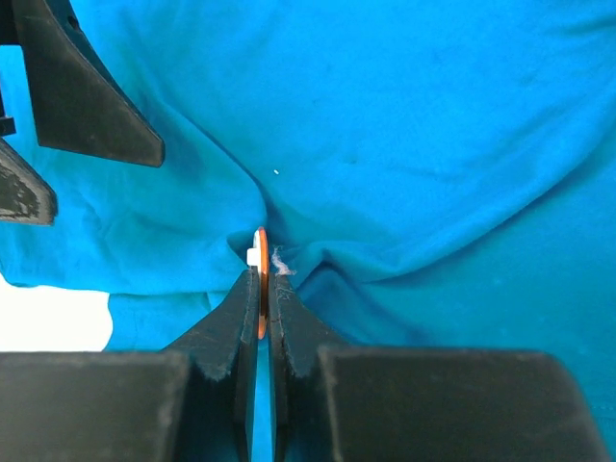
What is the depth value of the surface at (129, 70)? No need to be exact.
10 inches.
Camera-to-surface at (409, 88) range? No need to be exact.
8 inches.
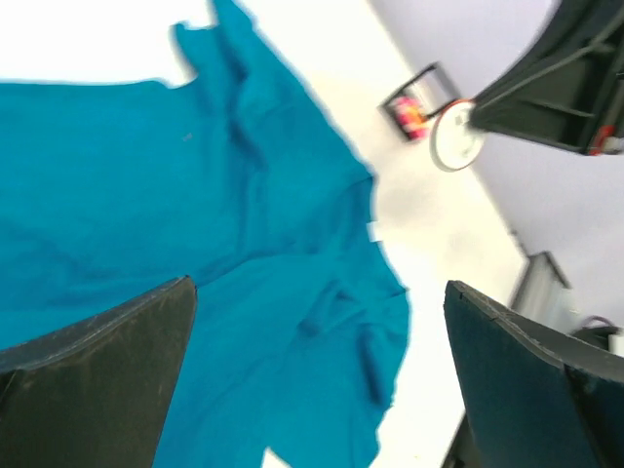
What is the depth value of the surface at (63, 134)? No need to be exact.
13 inches.
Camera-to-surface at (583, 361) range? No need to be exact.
3 inches.
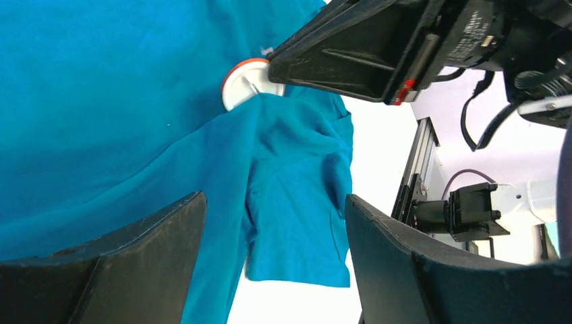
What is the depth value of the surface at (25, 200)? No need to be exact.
6 inches.
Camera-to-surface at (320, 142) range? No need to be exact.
13 inches.
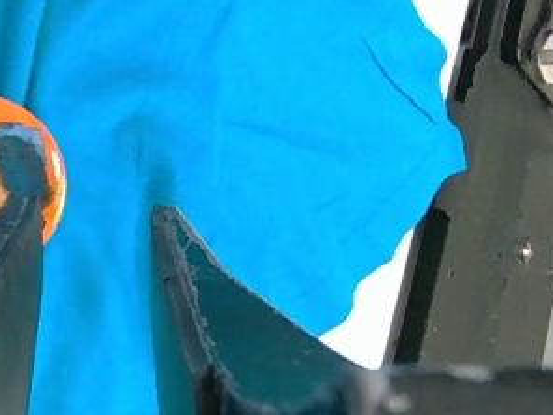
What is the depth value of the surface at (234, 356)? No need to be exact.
3 inches.
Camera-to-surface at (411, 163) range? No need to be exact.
15 inches.
